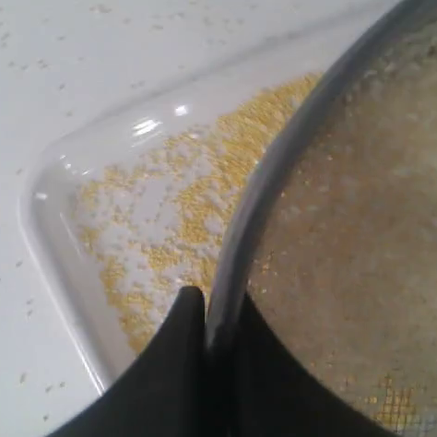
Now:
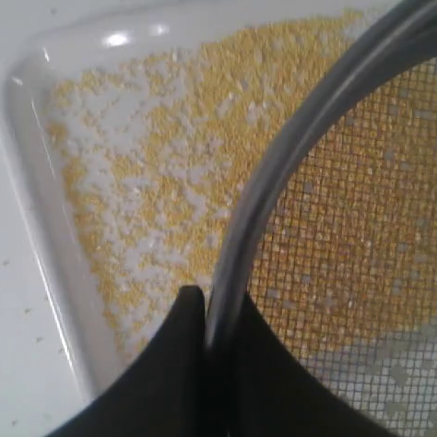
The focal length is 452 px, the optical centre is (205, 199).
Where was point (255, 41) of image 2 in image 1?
[273, 102]
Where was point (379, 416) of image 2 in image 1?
out of view
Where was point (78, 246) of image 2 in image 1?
[129, 351]
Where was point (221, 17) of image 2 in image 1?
[233, 86]
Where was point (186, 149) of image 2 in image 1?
[221, 226]
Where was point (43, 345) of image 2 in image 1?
out of view
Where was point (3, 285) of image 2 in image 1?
[58, 407]
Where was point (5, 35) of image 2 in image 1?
[24, 150]
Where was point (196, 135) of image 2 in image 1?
[229, 209]
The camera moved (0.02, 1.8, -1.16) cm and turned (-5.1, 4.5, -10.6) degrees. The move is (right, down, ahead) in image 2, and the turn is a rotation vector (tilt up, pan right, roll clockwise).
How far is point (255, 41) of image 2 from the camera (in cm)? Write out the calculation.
Match in image 1: (273, 102)
Lens distortion: small
With the camera's turn undone = (273, 102) rotated by (5.1, -4.5, 10.6) degrees = (259, 72)
Parallax in y = 72 - 41 = 31 px
Pixels from centre = 72 - 199 = -127 px
Depth = (focal length × move down - pixels from centre × move ahead) / parallax = (452 × 1.8 - (-127) × (-1.16)) / 31 = (813.6 - 147.32) / 31 = 666.28 / 31 = 21.5 cm
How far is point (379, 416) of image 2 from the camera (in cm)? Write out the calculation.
Match in image 1: out of view, so can't triangulate
Depth by eye ≈ 21.5 cm
